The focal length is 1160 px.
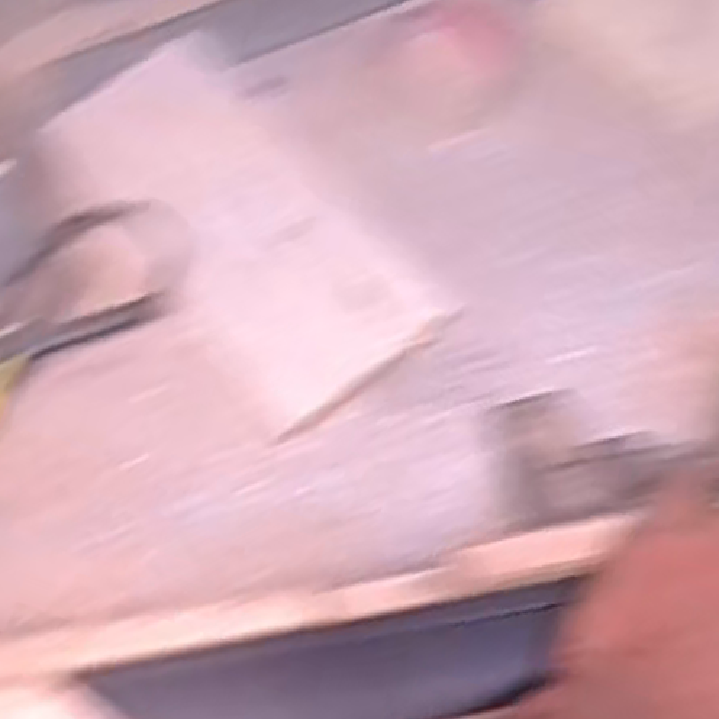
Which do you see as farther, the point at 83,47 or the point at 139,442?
the point at 83,47

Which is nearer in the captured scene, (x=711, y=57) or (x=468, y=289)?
(x=468, y=289)

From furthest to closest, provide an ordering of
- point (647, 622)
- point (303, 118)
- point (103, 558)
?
point (303, 118)
point (103, 558)
point (647, 622)

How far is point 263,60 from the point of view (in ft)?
2.336

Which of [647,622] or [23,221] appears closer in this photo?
[647,622]

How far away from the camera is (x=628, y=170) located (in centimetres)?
69.0

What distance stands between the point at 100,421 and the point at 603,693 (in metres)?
0.307

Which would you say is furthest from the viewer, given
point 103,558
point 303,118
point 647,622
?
point 303,118

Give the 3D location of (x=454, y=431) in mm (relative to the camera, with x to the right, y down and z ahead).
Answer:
(50, 38, 631)

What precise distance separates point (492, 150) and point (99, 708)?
1.281ft

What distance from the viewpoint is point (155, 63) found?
2.299 feet

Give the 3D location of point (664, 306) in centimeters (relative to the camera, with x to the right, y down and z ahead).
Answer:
(16.7, -2.9, 65.4)

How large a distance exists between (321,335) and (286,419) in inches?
2.01

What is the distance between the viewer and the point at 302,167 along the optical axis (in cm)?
67.7

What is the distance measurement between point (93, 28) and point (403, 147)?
0.206m

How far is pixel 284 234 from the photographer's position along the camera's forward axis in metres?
0.658

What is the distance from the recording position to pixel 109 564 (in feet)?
1.984

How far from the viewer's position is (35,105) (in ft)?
2.255

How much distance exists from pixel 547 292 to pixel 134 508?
10.08 inches

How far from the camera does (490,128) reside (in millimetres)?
697

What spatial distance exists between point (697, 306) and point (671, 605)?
0.245 m

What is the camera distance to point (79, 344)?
634mm

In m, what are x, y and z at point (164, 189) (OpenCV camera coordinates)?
(-0.111, -0.097, 0.656)
